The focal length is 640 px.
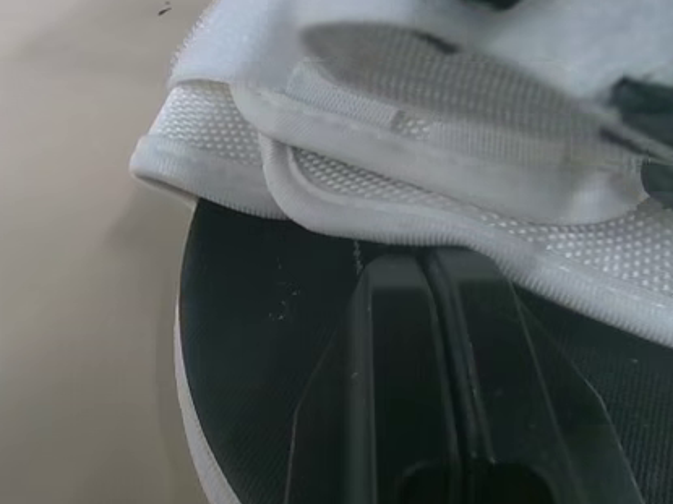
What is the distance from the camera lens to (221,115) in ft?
0.366

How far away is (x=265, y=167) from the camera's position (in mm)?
103

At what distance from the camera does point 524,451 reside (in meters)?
0.055

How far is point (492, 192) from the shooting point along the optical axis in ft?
0.295

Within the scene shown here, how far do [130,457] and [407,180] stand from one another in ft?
0.201

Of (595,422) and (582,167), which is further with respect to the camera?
(582,167)

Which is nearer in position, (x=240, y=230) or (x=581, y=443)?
(x=581, y=443)

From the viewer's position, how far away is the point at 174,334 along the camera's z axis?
113 mm

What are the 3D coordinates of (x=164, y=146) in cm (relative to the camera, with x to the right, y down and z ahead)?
(-2.9, -1.8, 11.1)

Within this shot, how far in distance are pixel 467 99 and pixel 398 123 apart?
0.085 ft

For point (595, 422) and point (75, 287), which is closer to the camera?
point (595, 422)

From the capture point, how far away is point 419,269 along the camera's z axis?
2.88 inches

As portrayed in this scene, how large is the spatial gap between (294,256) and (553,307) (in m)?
0.042

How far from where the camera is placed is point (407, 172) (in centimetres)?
9.7

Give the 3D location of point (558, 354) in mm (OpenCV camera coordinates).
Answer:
(23, 11, 66)

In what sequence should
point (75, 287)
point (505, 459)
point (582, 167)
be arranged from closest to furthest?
point (505, 459) < point (582, 167) < point (75, 287)

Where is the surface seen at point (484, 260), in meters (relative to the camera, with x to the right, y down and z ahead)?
(0.018, 0.001, 0.077)

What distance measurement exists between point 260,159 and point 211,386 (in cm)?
3.7

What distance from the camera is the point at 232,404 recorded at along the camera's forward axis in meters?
0.097

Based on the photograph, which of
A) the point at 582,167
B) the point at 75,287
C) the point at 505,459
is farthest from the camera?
the point at 75,287

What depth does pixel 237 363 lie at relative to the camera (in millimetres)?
100

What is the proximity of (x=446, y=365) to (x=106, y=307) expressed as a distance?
0.287 feet
